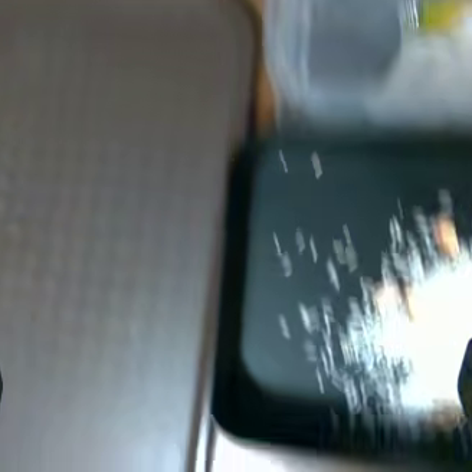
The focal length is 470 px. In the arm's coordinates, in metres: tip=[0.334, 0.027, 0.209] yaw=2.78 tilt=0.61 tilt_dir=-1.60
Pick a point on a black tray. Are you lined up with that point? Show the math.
Black tray: pixel (340, 314)
Going straight down, the gripper lands at: (293, 311)
Offset right in the picture ~ 0.029 m
Offset up in the picture ~ -0.002 m
Picture right, in the arm's axes = (cos(yaw), sin(yaw)) = (cos(2.78), sin(2.78)) = (-0.935, 0.354)
Picture up, in the arm's axes = (-sin(yaw), cos(yaw)) = (-0.354, -0.935)
Move = offset right * picture right + offset up * picture up = 0.029 * (-0.935, 0.354) + (-0.002) * (-0.354, -0.935) = (-0.026, 0.012) m
Target = tip + move = (0.334, 0.027) + (-0.026, 0.012) = (0.308, 0.039) m
Distance to move = sqrt((-0.026)**2 + 0.012**2) = 0.029 m
Lined up (within 0.02 m)? 0.029 >= 0.02, so no
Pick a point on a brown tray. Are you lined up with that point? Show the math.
Brown tray: pixel (52, 199)
Going straight down, the gripper lands at: (293, 311)
Offset right in the picture ~ -0.176 m
Offset up in the picture ~ 0.077 m
Picture right, in the arm's axes = (cos(yaw), sin(yaw)) = (cos(2.78), sin(2.78)) = (-0.935, 0.354)
Picture up, in the arm's axes = (-sin(yaw), cos(yaw)) = (-0.354, -0.935)
Move = offset right * picture right + offset up * picture up = -0.176 * (-0.935, 0.354) + 0.077 * (-0.354, -0.935) = (0.137, -0.134) m
Target = tip + move = (0.334, 0.027) + (0.137, -0.134) = (0.471, -0.107) m
Distance to move = sqrt(0.137**2 + (-0.134)**2) = 0.192 m
Lined up (within 0.02 m)? 0.192 >= 0.02, so no
